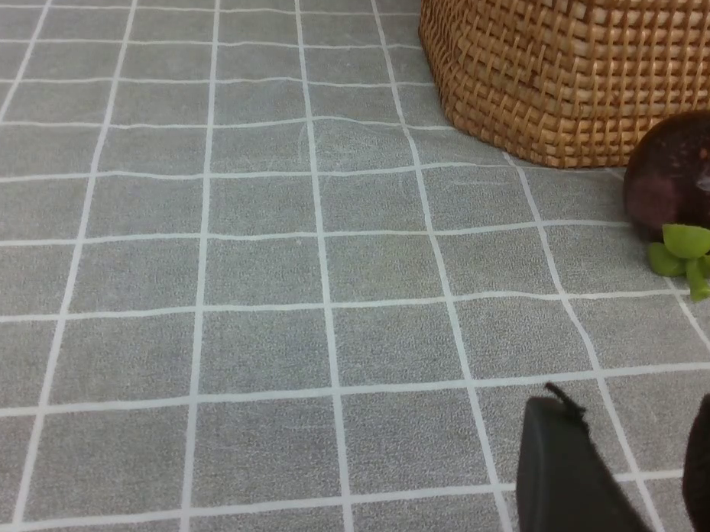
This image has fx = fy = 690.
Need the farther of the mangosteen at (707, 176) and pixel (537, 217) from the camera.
Pixel (537, 217) lies farther out.
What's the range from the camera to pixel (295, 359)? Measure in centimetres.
Depth: 24.1 cm.
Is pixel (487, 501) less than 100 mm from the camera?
no
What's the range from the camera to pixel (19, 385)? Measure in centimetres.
That's 22.4 cm.
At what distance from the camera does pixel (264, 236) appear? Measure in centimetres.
Looks like 28.3 cm.
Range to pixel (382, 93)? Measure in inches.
Looks like 14.4 in.
